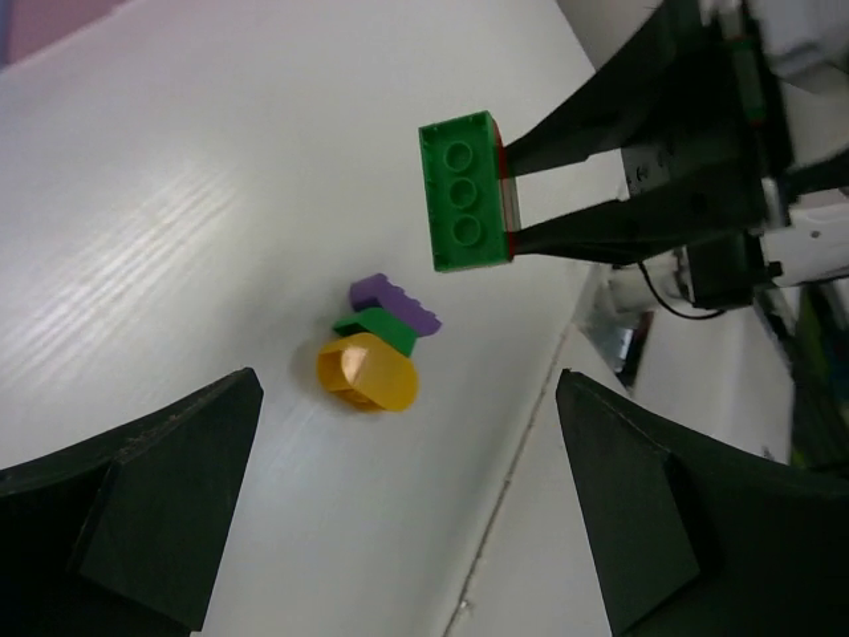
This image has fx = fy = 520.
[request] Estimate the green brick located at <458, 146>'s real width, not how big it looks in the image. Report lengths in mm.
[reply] ~32 millimetres
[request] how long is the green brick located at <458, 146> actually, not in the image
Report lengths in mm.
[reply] ~63 millimetres
